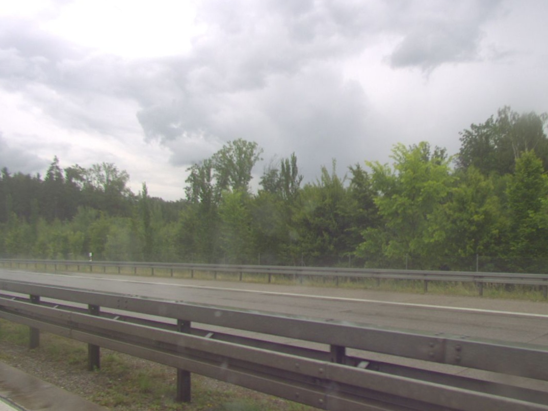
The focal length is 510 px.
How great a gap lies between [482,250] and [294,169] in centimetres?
1163

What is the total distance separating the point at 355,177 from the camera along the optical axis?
2373 cm

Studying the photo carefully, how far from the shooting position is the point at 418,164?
21.1m

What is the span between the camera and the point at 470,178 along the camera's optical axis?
64.6 feet

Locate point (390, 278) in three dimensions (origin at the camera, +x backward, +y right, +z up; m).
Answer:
(-17.82, 4.18, -2.55)

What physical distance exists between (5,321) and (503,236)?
621 inches

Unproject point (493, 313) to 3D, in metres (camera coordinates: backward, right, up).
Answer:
(-11.84, 5.38, -2.56)

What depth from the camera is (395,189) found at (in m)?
21.6

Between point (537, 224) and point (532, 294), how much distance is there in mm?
2844

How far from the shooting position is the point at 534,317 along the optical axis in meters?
11.0

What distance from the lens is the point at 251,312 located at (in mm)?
12954

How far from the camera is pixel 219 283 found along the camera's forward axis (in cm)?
2471

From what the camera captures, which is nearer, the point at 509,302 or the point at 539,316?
the point at 539,316

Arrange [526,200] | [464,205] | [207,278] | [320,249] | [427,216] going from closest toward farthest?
[526,200] → [464,205] → [427,216] → [320,249] → [207,278]

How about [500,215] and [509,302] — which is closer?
[509,302]

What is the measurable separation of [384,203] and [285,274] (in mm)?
5177

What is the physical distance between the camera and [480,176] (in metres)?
19.0

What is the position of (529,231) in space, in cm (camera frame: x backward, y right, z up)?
(-1727, 914, -87)

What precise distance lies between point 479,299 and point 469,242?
4804mm

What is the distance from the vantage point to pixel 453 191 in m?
20.7

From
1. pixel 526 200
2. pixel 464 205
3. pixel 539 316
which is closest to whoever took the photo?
pixel 539 316

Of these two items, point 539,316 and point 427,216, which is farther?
point 427,216

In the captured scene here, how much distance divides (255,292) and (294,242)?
27.4 ft
